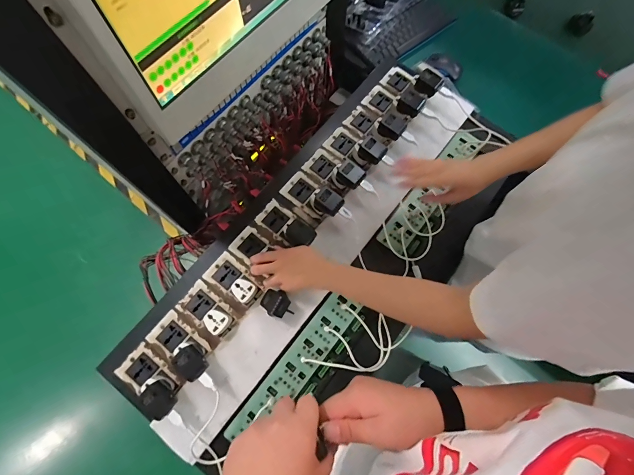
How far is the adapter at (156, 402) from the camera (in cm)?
48.1
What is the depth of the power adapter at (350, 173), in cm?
59.4
